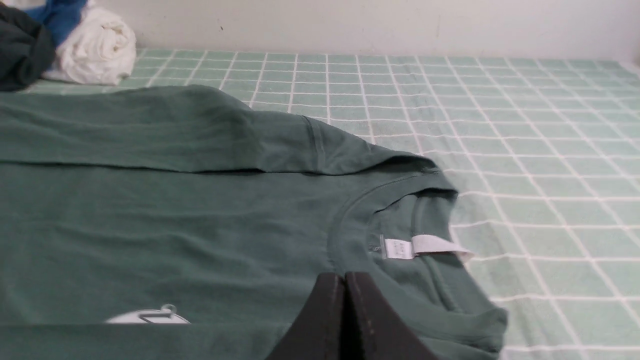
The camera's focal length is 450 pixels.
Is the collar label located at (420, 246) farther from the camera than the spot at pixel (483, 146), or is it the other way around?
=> spot at pixel (483, 146)
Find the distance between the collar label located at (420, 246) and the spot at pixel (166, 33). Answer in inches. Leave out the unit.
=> 23
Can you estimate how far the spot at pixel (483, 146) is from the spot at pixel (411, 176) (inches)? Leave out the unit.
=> 5
